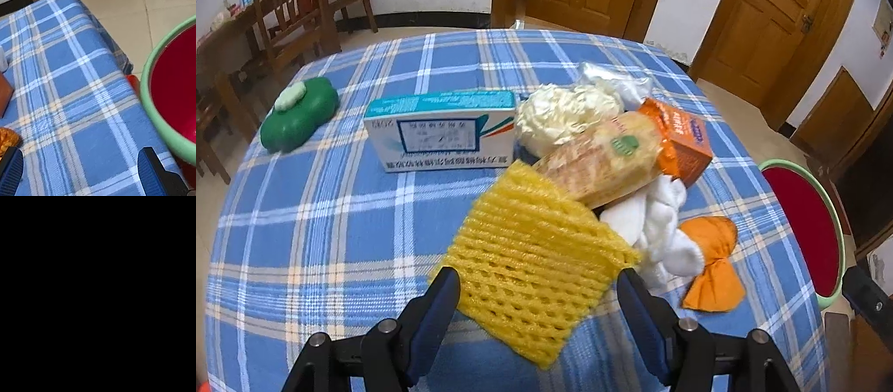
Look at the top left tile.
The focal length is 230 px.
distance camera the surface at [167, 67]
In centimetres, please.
I'd estimate 32.7 centimetres.
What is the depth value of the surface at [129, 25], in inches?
That's 48.1 inches.
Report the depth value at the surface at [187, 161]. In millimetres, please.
197 millimetres.
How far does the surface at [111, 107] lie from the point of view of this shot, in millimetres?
I'd estimate 214 millimetres.
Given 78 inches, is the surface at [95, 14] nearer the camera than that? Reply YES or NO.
YES.
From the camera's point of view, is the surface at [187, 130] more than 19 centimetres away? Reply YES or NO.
YES.
